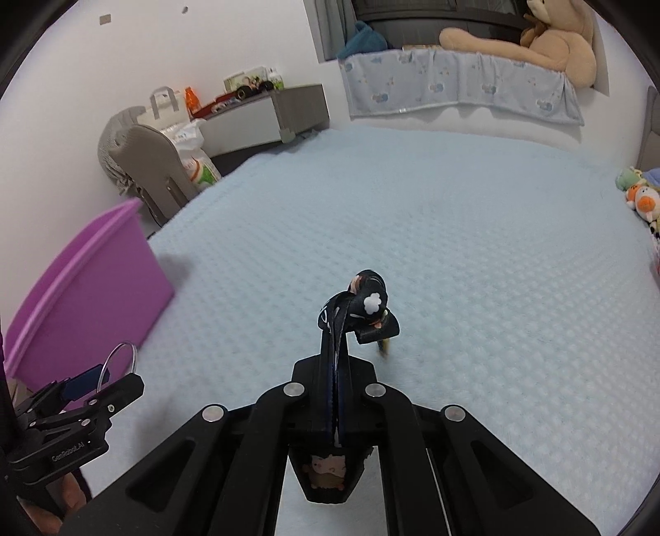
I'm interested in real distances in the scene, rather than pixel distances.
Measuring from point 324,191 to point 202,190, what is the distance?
61.3 centimetres

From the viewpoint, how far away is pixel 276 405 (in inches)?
2.88

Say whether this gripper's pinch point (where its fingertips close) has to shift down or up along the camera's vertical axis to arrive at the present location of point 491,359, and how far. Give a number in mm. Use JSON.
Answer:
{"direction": "down", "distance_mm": 44}

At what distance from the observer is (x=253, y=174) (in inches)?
30.27

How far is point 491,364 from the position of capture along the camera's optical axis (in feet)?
0.69

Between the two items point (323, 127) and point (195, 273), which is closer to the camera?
point (195, 273)

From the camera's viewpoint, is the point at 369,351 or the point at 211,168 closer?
the point at 369,351

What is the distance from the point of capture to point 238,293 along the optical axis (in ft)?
1.17

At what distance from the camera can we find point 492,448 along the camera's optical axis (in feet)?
0.16

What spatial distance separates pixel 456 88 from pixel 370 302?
1.17 meters

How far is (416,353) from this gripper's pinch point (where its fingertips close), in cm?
14.6

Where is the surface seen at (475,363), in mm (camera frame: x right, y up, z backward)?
(146, -83, -217)

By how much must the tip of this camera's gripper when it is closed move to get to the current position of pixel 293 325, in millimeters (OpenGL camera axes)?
(-47, -17, -169)

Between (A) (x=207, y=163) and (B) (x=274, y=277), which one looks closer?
(B) (x=274, y=277)

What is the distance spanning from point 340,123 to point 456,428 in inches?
52.15

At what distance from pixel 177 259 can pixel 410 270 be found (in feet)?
1.51

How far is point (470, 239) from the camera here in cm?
35.0

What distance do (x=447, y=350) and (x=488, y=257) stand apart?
171 millimetres

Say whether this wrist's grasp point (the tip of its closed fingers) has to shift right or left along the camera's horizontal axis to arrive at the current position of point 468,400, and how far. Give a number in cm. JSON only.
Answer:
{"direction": "right", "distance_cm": 12.7}

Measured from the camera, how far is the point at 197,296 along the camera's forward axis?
0.37 metres

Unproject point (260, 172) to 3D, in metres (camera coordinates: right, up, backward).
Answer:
(-0.234, 0.358, -0.763)

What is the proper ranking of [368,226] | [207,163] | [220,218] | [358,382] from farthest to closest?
[207,163]
[220,218]
[368,226]
[358,382]

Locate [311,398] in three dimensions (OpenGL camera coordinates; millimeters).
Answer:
(-7, -41, -82)

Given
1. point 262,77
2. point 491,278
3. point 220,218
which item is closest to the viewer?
point 491,278

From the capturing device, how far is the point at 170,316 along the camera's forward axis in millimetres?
351

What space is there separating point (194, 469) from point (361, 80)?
1.29m

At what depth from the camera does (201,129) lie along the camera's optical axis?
85.4cm
